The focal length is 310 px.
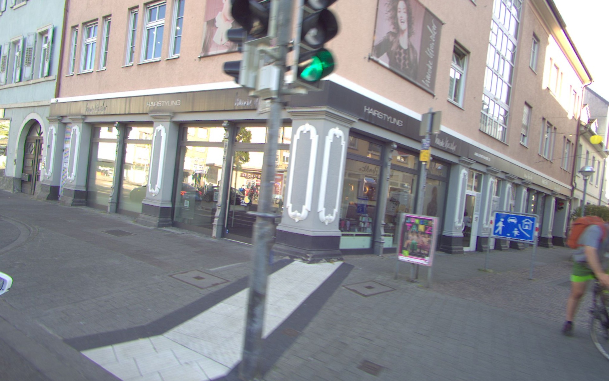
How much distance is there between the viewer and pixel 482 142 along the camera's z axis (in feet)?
38.9

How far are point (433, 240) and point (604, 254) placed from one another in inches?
92.5

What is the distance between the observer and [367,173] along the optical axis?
11452 millimetres

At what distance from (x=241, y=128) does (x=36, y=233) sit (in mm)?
5112

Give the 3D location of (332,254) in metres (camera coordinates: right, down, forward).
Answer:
(0.59, 1.17, 6.93)

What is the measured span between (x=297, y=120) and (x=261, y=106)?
13.5 ft

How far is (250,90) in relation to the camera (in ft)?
8.48

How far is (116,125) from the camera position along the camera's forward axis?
1054 centimetres

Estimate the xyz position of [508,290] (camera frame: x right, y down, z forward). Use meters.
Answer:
(4.02, 1.74, 6.22)

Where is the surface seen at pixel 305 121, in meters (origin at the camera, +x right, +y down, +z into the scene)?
(-0.01, -1.64, 6.87)

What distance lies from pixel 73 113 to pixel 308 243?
434 inches

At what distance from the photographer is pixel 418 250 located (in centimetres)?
589

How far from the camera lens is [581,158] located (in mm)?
22909

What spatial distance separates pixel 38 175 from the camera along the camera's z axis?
45.7 feet

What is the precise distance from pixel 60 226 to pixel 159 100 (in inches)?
164

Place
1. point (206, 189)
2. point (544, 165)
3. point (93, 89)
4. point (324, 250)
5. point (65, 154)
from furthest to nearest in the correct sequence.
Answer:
point (544, 165)
point (65, 154)
point (93, 89)
point (206, 189)
point (324, 250)

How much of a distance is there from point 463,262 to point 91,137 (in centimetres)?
1352

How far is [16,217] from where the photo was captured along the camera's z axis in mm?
8283

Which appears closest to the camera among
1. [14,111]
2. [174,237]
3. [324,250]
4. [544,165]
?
[324,250]

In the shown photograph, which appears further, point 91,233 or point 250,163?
point 250,163

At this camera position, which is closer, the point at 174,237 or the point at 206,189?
the point at 174,237

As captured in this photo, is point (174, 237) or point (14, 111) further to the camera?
point (14, 111)

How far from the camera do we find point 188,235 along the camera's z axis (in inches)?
323
